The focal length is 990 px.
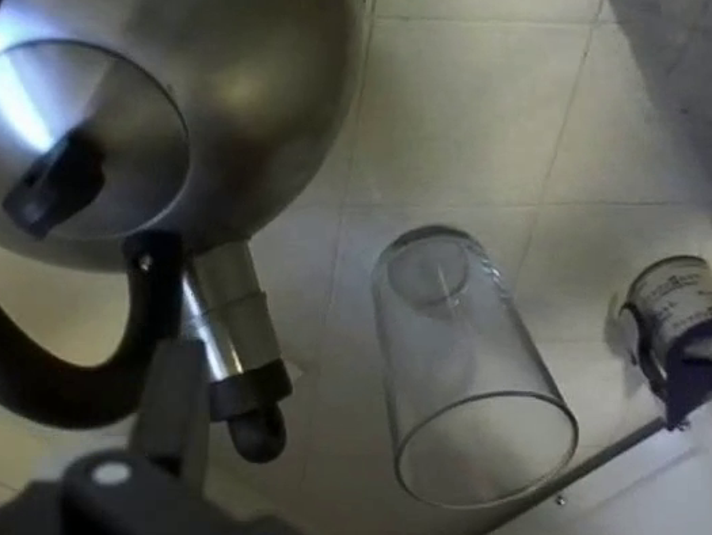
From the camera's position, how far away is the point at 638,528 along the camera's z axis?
0.64 meters

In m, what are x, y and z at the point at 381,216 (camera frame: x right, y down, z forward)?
(0.013, -0.027, 0.531)

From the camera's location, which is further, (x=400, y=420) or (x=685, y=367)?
(x=685, y=367)

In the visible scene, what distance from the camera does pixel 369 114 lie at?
487 millimetres

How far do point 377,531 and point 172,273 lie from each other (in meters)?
0.45

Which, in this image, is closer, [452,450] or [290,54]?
[290,54]

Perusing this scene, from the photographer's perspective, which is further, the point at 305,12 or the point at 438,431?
the point at 438,431

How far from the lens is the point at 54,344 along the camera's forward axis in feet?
1.77

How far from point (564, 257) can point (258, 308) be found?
0.26 metres

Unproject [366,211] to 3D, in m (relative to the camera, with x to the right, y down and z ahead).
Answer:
(0.005, -0.030, 0.528)

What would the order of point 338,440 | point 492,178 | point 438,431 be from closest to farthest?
point 438,431 → point 492,178 → point 338,440

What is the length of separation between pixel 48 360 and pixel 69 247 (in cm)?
9.2

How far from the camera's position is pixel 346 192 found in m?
0.52

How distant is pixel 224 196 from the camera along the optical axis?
33.5cm

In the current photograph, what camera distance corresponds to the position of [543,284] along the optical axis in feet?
1.92

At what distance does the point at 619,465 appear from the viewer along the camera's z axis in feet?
2.21

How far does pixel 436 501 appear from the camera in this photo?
48.3cm

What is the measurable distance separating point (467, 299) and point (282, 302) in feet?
0.37

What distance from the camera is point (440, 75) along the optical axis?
47.9 cm

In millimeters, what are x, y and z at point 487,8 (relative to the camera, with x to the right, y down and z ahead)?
(59, -118, 460)

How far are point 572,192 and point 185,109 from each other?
0.29m

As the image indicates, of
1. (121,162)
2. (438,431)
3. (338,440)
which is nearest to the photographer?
(121,162)

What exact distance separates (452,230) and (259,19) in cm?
25.7
